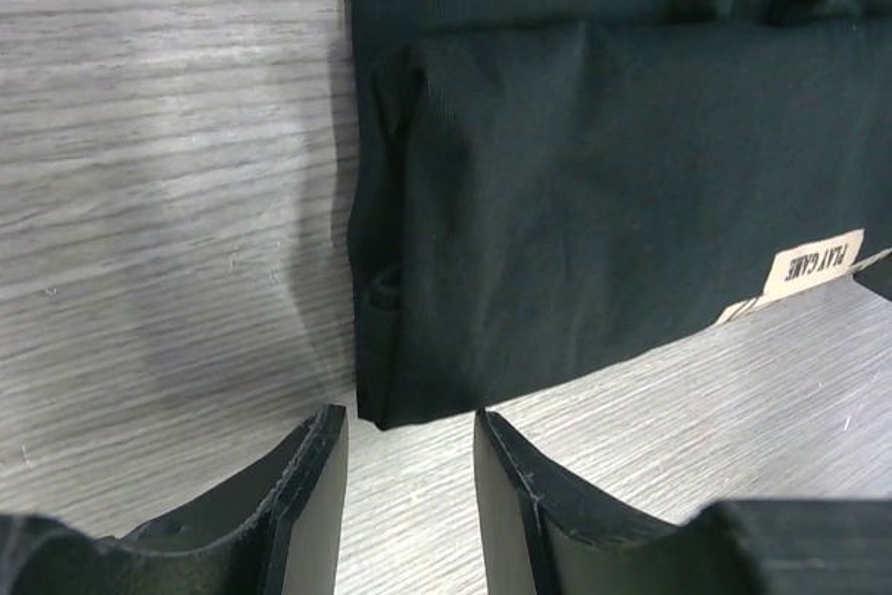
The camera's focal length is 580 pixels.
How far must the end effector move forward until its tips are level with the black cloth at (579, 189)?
About 4.6 centimetres.
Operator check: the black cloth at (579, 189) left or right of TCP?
Right.
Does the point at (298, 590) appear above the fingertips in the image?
No.
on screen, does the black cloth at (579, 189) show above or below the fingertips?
Above.
